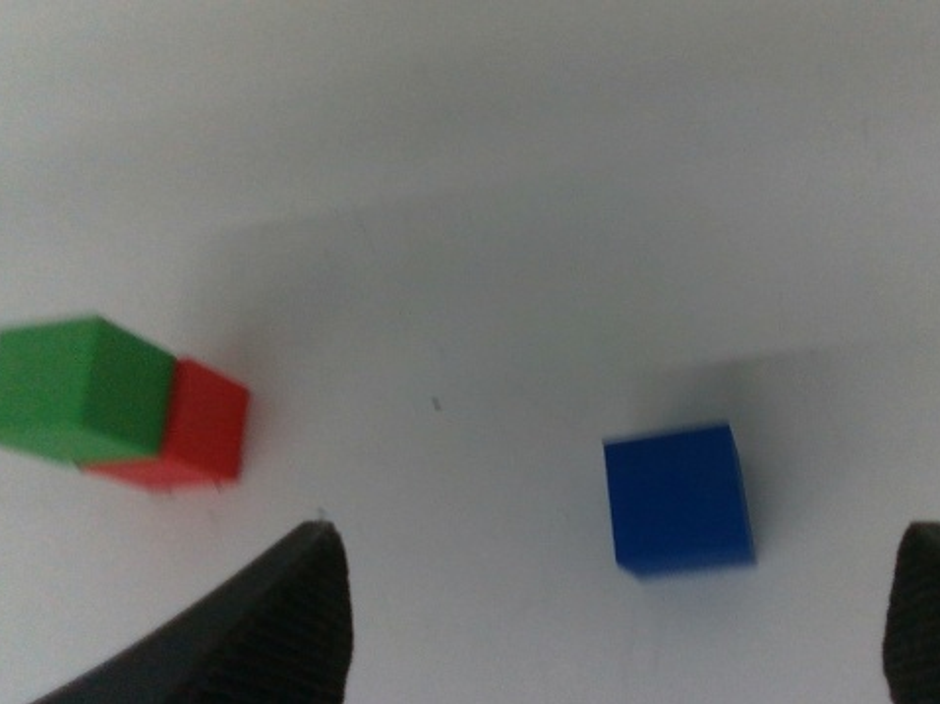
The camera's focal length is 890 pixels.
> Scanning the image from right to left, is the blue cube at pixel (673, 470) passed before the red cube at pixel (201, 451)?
Yes
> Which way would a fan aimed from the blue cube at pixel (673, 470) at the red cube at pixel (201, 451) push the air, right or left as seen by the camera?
Left
